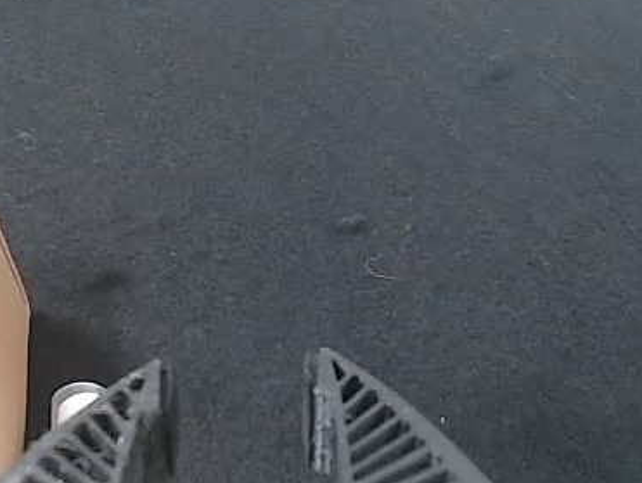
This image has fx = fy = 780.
Does pixel x=409, y=470 appear closer to the camera than pixel x=596, y=203 in this picture? Yes or no?
Yes
Can you tell how far pixel x=383, y=139 is from the camera? Answer in inches.
12.6 inches
How far off is pixel x=255, y=272 from whoever took this picture? Answer in inches.
10.8 inches
